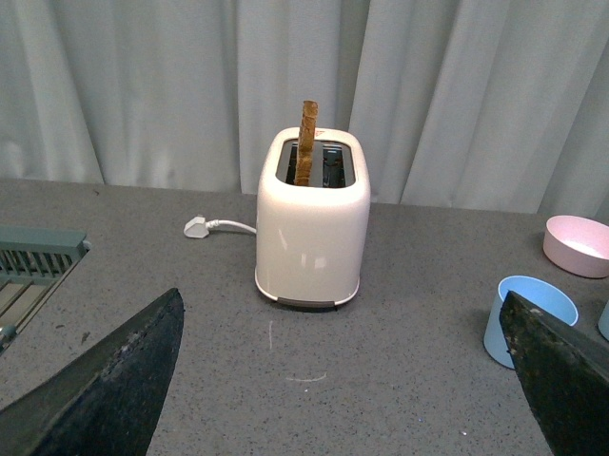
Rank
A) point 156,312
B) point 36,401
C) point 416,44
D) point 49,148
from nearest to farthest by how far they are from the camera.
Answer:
1. point 36,401
2. point 156,312
3. point 416,44
4. point 49,148

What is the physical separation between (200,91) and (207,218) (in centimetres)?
21.4

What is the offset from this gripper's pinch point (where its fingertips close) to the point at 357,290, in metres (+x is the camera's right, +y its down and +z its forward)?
(0.060, 0.056, 0.398)

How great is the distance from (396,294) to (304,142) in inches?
9.93

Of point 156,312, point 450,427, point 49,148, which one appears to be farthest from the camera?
point 49,148

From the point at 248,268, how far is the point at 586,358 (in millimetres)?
497

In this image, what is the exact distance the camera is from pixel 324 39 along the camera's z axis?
0.575 m

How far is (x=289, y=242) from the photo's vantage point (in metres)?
0.426

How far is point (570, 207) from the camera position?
28.67 inches

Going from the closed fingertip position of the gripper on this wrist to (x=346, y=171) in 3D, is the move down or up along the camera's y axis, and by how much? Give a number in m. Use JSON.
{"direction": "up", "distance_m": 0.093}

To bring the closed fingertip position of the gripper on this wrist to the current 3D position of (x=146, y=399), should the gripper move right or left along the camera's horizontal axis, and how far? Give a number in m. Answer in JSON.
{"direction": "left", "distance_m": 0.044}

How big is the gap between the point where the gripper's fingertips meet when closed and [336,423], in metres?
0.311

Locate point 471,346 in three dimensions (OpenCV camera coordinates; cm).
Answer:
(20.0, 13.5, 45.1)

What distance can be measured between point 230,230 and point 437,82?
0.404m

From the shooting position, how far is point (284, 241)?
1.400 ft

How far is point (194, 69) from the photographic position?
0.617 m

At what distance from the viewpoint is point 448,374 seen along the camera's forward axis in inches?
16.41

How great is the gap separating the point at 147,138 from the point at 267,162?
358 millimetres

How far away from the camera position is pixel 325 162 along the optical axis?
534 millimetres

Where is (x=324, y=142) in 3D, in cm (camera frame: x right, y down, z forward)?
(2.9, -12.6, 52.7)

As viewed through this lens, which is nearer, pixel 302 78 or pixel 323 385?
pixel 323 385

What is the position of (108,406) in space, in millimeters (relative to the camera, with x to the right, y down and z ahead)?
(-35, 31, 68)

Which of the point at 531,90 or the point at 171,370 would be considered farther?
the point at 531,90

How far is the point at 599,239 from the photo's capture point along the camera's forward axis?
626mm

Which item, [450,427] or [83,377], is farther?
[450,427]

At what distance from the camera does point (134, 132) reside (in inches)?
27.53

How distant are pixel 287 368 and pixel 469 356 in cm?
21.1
